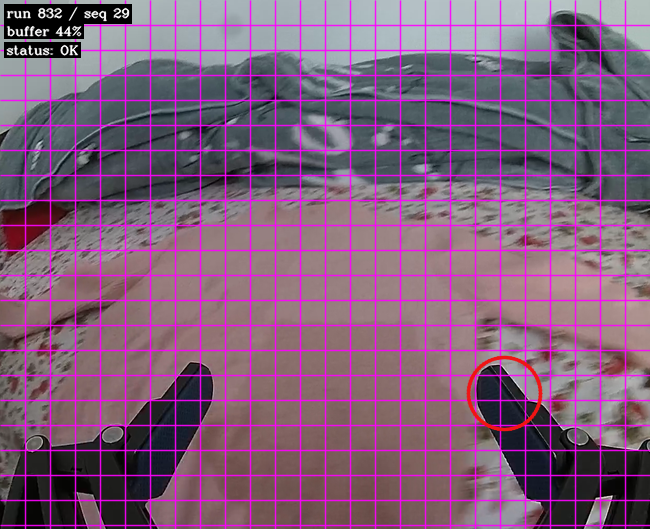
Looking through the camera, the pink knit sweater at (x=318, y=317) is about 9.8 inches away.
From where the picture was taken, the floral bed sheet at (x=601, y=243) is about 11.5 inches away.
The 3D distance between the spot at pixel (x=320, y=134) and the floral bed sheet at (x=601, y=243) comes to 17.0 inches.
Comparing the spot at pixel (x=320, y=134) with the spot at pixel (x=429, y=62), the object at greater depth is the spot at pixel (x=429, y=62).
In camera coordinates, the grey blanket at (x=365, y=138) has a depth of 18.5 inches.
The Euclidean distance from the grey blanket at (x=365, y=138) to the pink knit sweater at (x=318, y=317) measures 13.0 inches.
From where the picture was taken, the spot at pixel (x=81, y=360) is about 9.2 inches away.
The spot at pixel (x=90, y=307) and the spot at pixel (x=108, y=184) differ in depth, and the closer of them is the spot at pixel (x=90, y=307).
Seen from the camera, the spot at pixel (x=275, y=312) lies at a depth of 10.3 inches.
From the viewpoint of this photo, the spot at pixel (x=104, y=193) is 23.9 inches away.
